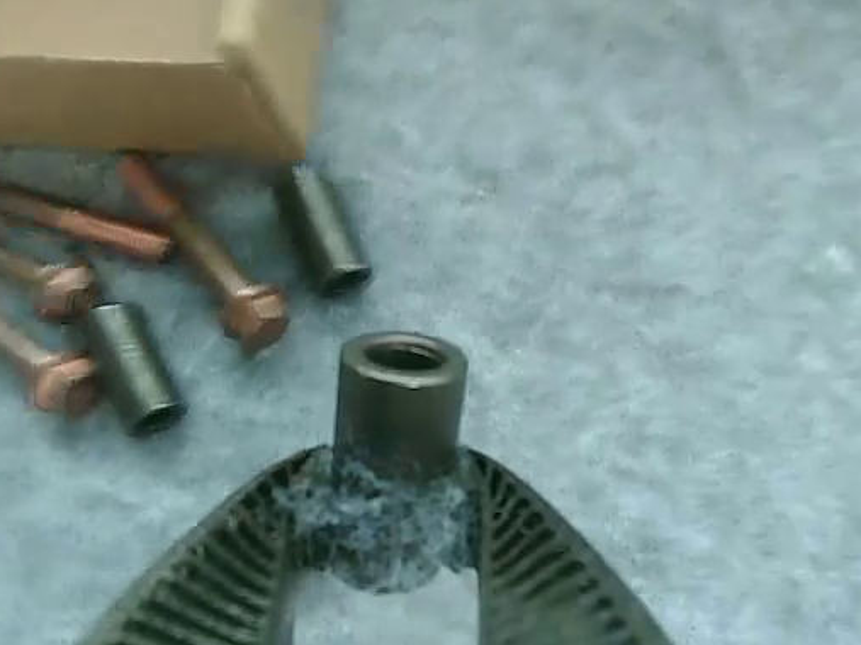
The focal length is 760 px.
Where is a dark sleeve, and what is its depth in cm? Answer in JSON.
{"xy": [403, 398], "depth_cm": 10.2}
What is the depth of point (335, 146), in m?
0.231
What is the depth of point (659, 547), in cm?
19.3
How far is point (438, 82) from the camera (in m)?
0.233
